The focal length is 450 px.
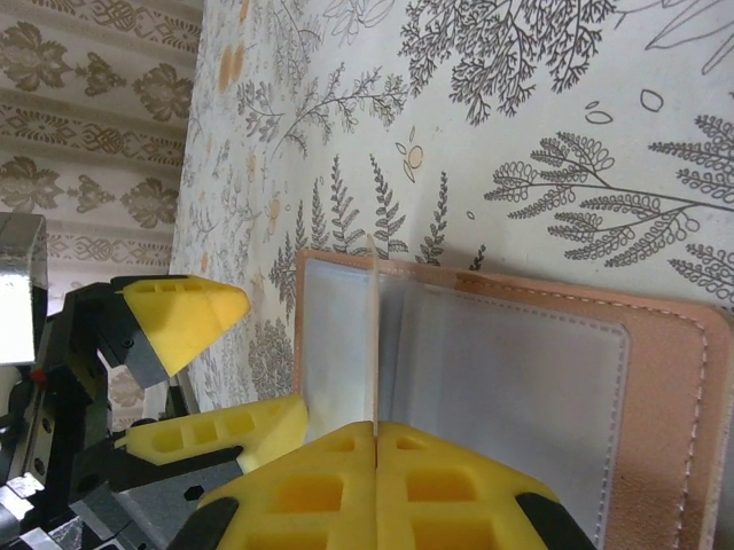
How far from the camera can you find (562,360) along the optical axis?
0.297ft

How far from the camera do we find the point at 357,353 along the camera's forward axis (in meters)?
0.149

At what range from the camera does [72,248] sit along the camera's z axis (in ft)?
1.858

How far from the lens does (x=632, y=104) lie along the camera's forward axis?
87 mm

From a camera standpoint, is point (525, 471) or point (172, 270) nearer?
point (525, 471)

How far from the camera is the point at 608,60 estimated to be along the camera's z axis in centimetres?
9.1

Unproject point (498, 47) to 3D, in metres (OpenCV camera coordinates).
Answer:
(0.034, -0.060, 0.117)

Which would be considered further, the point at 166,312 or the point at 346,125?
the point at 166,312

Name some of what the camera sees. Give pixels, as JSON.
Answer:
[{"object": "thin credit card", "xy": [374, 340]}]

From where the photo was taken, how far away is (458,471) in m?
0.071

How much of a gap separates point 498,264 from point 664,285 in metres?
0.039

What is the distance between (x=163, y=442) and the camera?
14.5 cm

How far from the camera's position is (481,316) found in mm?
109

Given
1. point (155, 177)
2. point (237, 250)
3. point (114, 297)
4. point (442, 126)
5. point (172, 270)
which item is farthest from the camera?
point (155, 177)

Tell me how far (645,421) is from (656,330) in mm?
16

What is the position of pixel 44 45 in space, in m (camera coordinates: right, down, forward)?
(-0.356, -0.250, 0.483)

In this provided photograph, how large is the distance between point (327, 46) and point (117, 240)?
0.499 meters

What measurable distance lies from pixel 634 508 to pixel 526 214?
63mm
